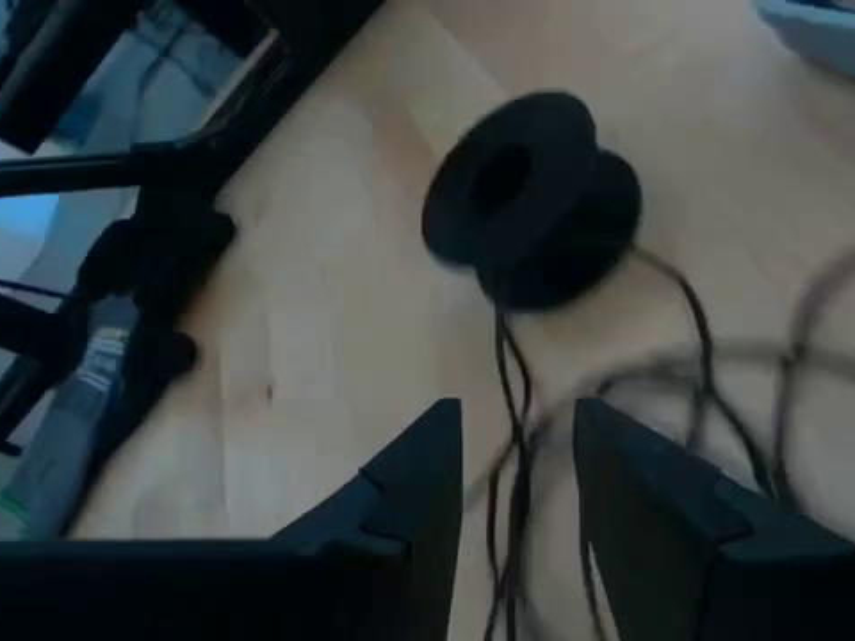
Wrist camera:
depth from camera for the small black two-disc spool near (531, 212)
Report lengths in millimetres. I'd say 172 mm.
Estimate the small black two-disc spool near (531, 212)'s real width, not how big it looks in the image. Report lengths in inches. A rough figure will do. roughly 2 in
